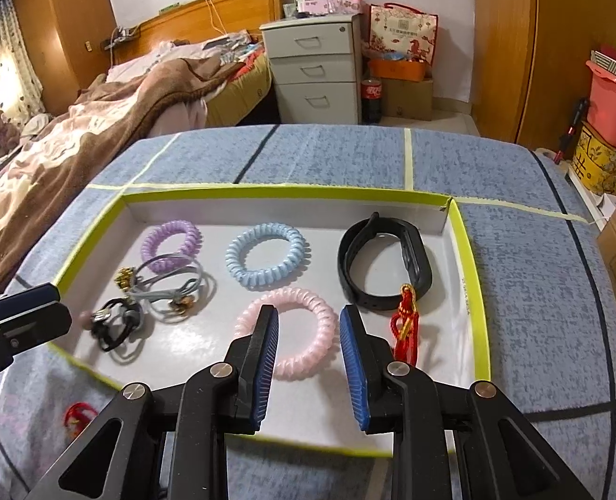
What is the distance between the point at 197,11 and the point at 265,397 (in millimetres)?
2013

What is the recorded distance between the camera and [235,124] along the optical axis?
1033 millimetres

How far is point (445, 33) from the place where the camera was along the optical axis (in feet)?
3.615

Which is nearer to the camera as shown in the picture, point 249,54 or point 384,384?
point 384,384

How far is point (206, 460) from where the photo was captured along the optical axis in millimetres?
47

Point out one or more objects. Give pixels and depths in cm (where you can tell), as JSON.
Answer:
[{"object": "bed", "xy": [73, 133], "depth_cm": 82.4}, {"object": "red knot charm", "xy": [408, 326], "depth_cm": 13.0}, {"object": "pink coil tie", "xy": [288, 331]}]

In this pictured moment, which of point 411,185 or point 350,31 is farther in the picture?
point 350,31

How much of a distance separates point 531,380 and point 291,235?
180mm

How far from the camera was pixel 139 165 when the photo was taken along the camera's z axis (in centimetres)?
32.8

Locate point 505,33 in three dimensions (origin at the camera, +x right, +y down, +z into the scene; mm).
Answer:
(711, -769, 632)

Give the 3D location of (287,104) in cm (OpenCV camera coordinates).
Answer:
(-9.8, -68.7, 125.7)

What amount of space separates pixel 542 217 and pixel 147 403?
0.920 feet

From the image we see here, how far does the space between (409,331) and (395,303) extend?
0.022 metres

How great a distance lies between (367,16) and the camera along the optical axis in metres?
1.092

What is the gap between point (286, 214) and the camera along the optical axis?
0.207 m

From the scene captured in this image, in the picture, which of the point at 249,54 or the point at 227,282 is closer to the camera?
the point at 227,282

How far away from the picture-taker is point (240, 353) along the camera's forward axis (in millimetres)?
90

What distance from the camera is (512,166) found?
0.763 feet
